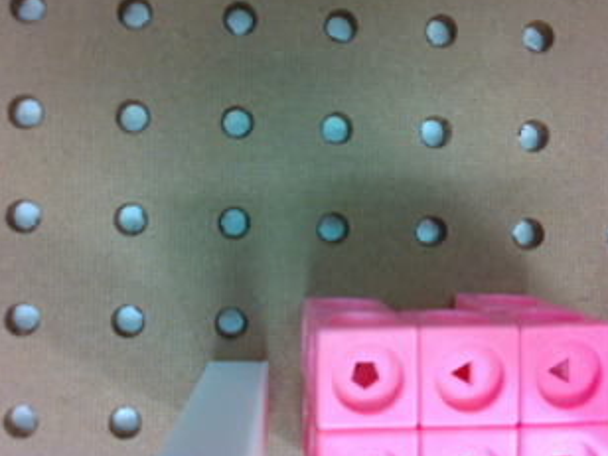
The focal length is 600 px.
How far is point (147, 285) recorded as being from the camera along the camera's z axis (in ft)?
0.493

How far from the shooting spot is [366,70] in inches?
5.99

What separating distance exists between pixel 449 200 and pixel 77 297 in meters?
0.096

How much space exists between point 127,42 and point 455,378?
0.108 m

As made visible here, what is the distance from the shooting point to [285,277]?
0.501ft

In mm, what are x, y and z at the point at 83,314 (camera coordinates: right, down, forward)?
(-54, 21, 149)

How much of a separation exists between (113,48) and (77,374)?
8.0cm

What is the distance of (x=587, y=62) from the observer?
15.7 centimetres

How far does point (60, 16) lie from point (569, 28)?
0.127 meters

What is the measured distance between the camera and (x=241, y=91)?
0.150 meters

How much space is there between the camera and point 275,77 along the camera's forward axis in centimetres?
15.1

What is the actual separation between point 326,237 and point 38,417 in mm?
84

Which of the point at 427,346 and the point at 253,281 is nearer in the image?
the point at 427,346

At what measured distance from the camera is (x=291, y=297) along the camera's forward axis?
0.153 metres

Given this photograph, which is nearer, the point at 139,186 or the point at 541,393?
the point at 541,393

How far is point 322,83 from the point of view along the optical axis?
0.151 meters

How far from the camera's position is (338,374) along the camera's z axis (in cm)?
11.7

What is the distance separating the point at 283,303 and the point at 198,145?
0.045m

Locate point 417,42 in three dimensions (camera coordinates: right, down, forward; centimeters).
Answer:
(2.9, -4.7, 15.3)

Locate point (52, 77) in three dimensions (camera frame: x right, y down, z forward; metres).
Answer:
(-0.061, -0.036, 0.147)
